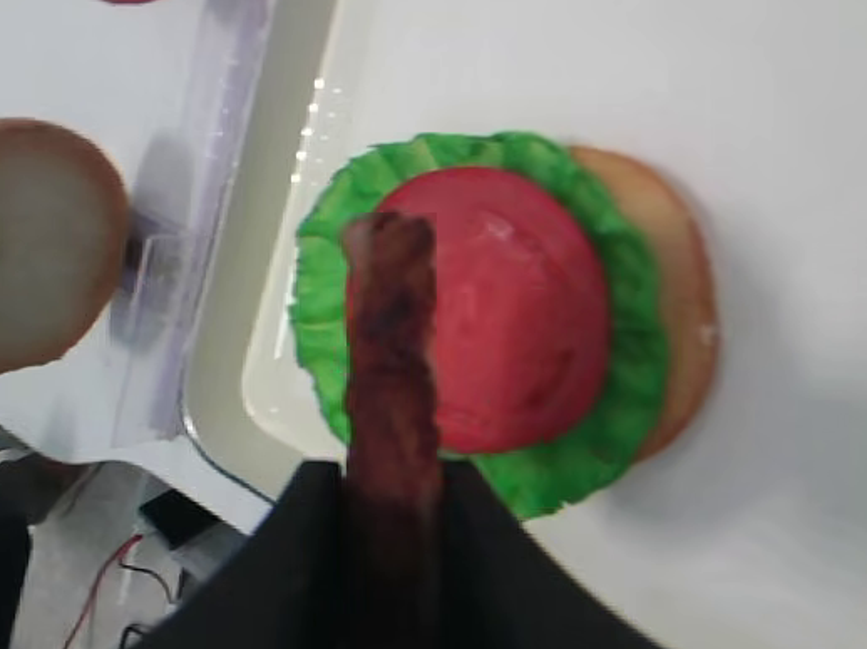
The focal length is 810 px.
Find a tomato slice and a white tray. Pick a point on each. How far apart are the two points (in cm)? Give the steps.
Tomato slice: at (523, 313), depth: about 22.6 cm
White tray: at (757, 547), depth: about 23.5 cm
Gap in the image plane: about 9.5 cm
Depth gap = 23.5 - 22.6 = 0.9 cm
Distance = sqrt(gap in the image plane^2 + depth gap^2) = sqrt(9.5^2 + 0.9^2) = 9.5 cm
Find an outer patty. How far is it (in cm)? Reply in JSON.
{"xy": [645, 198], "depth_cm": 22.2}
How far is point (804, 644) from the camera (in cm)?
23.2
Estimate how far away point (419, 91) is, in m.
0.268
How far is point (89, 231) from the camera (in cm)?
30.9
